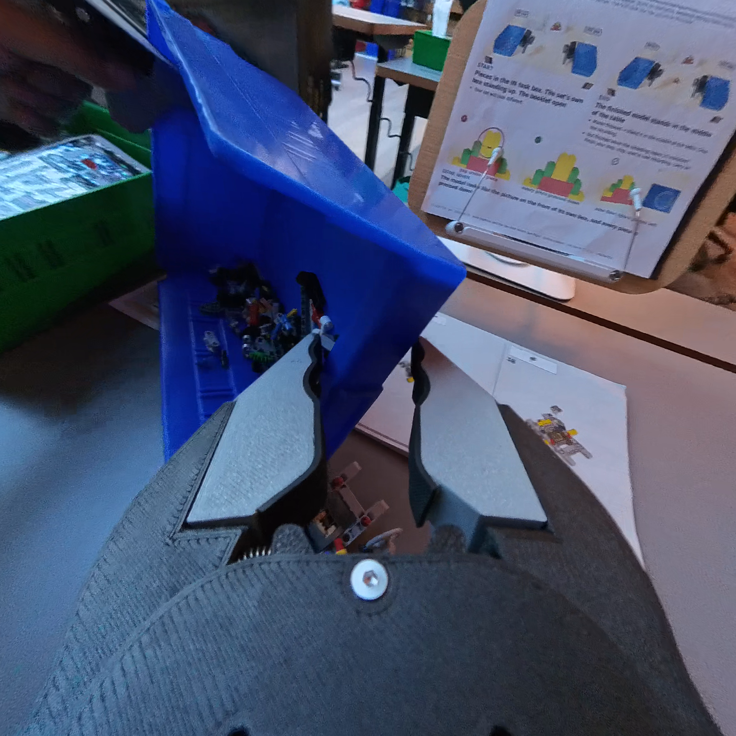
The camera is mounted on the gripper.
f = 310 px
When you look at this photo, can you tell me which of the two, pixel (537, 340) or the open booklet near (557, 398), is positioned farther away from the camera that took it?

Pixel (537, 340).

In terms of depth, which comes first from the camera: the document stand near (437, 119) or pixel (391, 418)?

Pixel (391, 418).

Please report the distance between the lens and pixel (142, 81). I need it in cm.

21.3 cm.

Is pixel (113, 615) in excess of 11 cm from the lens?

Nope.

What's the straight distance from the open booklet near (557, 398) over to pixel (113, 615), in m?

0.361 m.

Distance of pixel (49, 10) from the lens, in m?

0.171 m.

